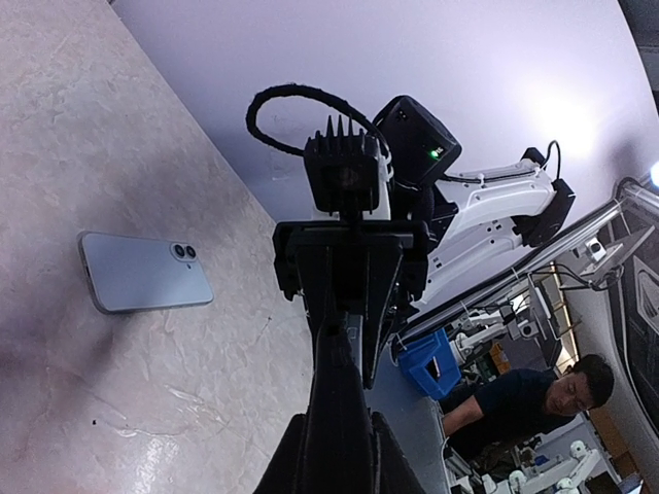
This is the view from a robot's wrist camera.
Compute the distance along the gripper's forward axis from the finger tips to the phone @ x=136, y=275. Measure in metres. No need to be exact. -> I'd say 0.18 metres.
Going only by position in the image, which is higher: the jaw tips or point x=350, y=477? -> The jaw tips are higher in the image.
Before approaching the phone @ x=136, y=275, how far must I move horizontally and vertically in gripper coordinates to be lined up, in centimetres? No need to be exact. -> The gripper should go 17 centimetres left and 6 centimetres down.
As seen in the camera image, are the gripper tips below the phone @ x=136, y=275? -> Yes.
